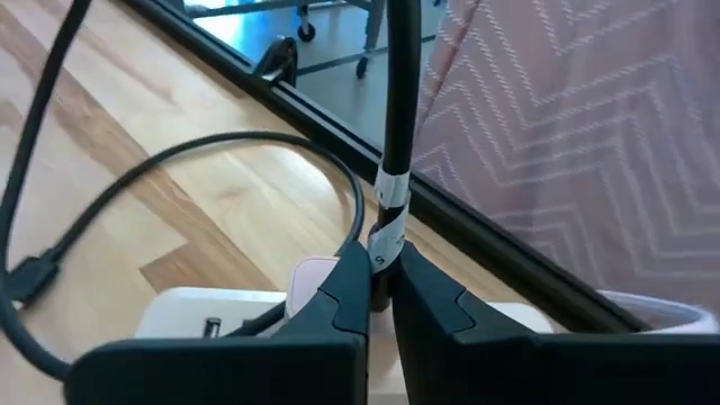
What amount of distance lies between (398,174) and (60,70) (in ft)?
0.907

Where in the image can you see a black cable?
(396, 124)

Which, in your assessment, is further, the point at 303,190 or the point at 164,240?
the point at 303,190

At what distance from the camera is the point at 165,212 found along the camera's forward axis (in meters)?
0.189

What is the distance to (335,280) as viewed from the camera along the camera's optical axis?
0.258ft

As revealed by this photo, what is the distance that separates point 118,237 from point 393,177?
0.510ft

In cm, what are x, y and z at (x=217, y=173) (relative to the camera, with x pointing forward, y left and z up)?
(21.4, 8.2, 1.6)

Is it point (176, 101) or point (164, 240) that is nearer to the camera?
point (164, 240)

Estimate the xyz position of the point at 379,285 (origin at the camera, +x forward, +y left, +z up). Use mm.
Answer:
(92, -5, -21)

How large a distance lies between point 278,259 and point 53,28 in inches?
10.38

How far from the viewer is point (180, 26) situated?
0.304 meters

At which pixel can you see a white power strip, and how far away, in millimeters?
(208, 321), 128 millimeters

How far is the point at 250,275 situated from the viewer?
0.577 ft

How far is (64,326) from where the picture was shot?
5.65 inches

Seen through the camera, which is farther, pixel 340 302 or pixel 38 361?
pixel 38 361

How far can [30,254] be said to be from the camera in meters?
0.159

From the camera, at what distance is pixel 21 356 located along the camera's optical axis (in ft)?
0.440

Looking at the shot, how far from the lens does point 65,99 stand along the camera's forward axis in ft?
0.744

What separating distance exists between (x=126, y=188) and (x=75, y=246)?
39mm
